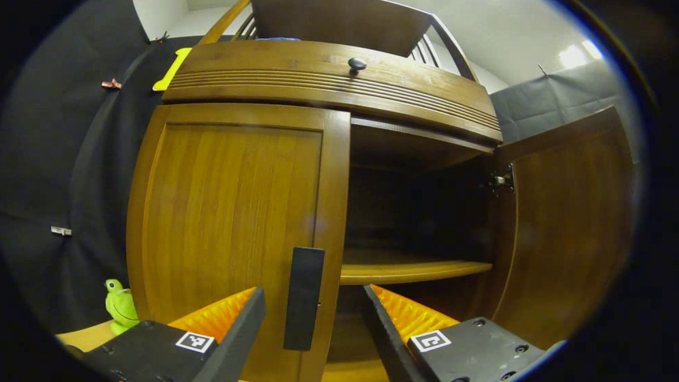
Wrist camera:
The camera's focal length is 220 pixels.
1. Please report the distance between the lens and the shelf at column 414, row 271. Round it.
27 centimeters
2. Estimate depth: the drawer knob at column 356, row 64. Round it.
26 centimeters
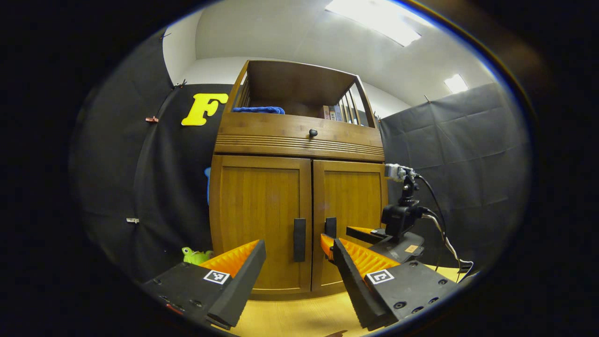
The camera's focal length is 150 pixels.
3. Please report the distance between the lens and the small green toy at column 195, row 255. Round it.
38 centimeters
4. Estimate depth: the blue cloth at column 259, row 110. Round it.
48 centimeters
